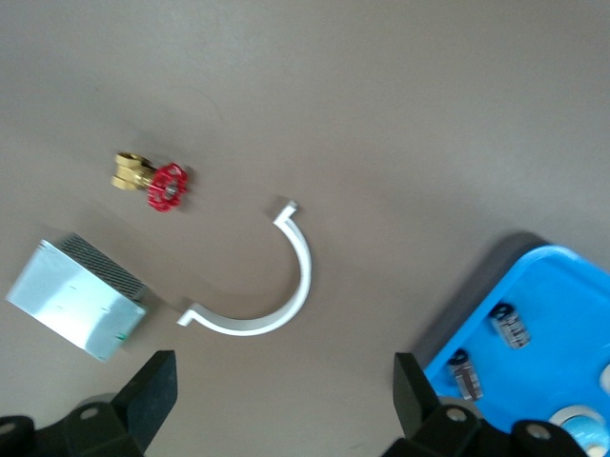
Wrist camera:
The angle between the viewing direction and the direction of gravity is 18 degrees.
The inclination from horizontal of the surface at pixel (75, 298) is 1 degree.
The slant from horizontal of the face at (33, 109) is 0 degrees.
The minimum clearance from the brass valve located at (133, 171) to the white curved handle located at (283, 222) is 0.124 meters.
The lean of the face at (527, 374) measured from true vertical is 88 degrees.
